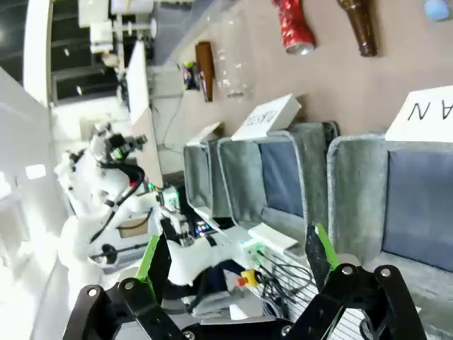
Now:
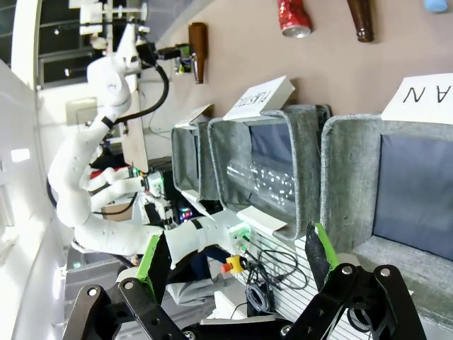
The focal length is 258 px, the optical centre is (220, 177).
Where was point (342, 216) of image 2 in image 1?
[350, 234]
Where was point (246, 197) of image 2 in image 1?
[258, 214]
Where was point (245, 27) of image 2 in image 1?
[251, 44]
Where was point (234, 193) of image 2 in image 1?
[246, 211]
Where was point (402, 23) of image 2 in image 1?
[405, 35]
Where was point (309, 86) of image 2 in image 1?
[316, 102]
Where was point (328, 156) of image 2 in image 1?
[334, 176]
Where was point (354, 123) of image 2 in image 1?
[360, 141]
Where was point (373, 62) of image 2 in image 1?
[378, 77]
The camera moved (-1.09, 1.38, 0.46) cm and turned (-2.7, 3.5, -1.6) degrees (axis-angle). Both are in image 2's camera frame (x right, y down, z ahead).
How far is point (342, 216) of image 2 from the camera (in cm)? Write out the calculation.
Same point in image 1: (350, 234)
Lens distortion: too large to triangulate
Estimated depth ≈ 31.6 cm
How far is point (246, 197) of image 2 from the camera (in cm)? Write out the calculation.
Same point in image 1: (258, 214)
Lens distortion: small
With the camera's turn undone = (258, 214) rotated by (2.7, -3.5, 1.6) degrees = (241, 202)
Disparity in x = 241 - 246 = -5 px, too small to triangulate
Estimated depth ≈ 62.3 cm
